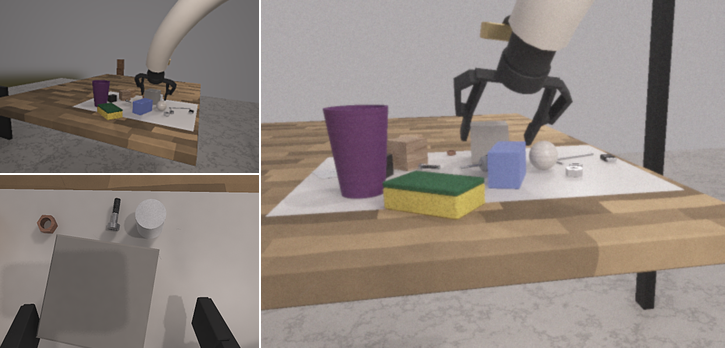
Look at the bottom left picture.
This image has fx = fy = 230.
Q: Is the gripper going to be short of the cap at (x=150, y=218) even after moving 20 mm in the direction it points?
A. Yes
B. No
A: A. Yes
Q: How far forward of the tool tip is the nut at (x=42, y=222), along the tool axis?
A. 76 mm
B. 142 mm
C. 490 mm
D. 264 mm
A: A. 76 mm
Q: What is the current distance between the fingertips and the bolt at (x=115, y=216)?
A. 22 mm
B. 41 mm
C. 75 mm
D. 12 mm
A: C. 75 mm
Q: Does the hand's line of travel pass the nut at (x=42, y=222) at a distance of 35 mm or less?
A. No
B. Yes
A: A. No
